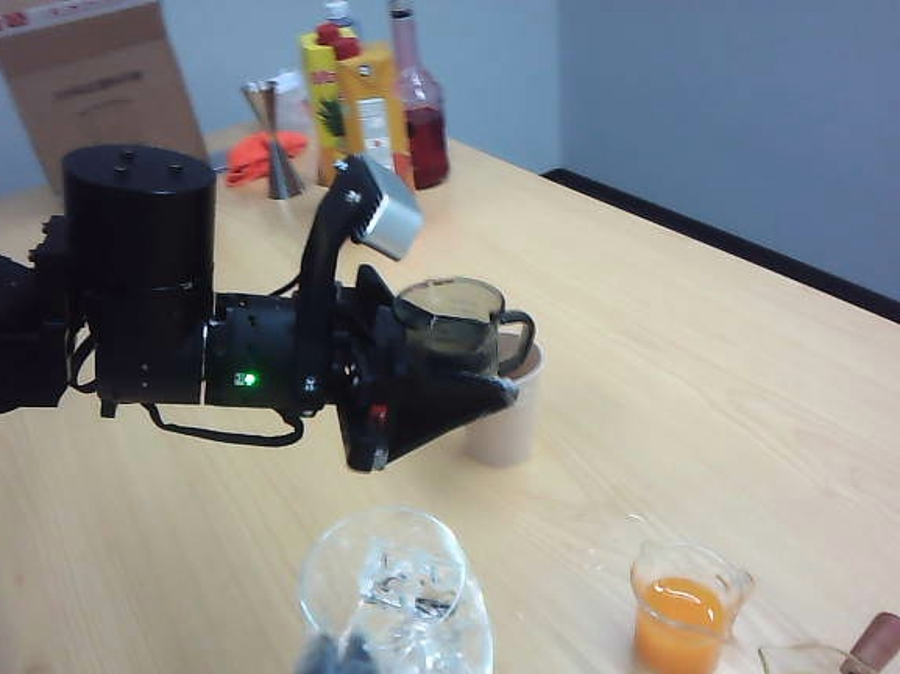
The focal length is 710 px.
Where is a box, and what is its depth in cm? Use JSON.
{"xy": [88, 69], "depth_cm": 94.2}
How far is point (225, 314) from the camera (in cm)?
33.1
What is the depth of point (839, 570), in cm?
46.8
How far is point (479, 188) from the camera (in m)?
1.037
